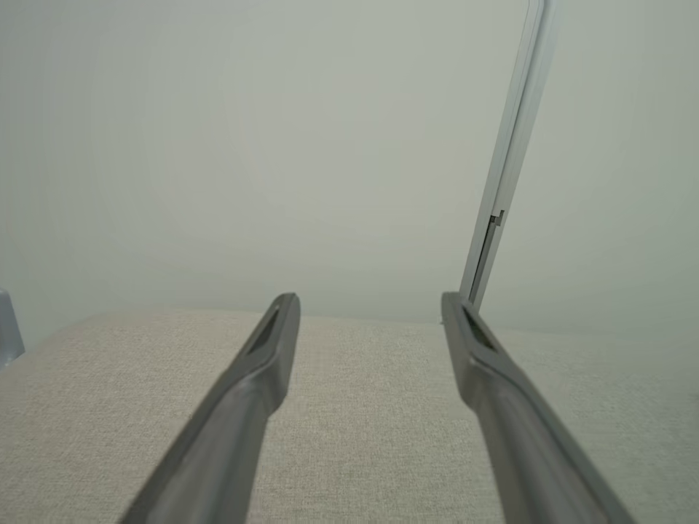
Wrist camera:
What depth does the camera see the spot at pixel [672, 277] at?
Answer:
80.7cm.
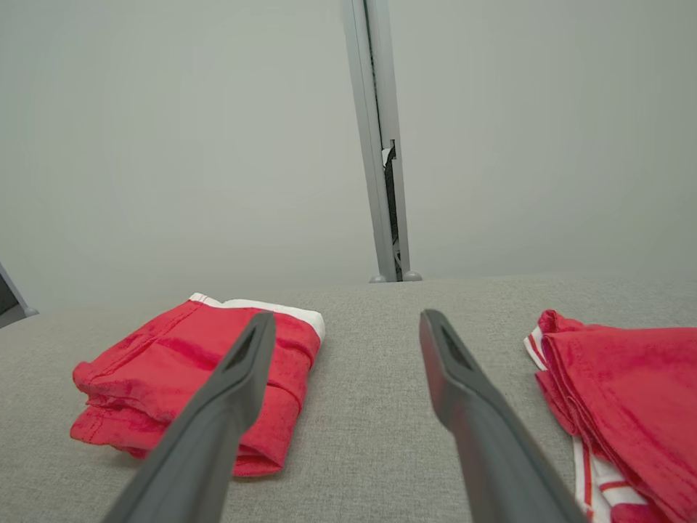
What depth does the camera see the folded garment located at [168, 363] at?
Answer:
24.6cm.
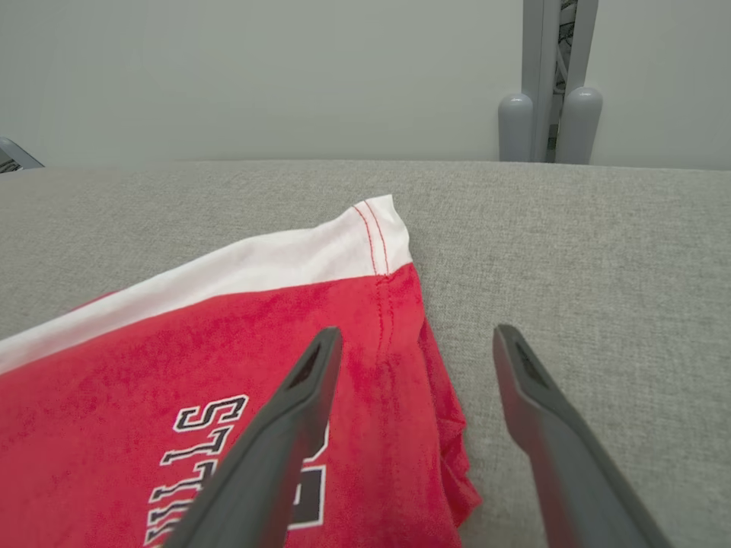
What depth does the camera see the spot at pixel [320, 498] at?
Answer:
10.8cm.
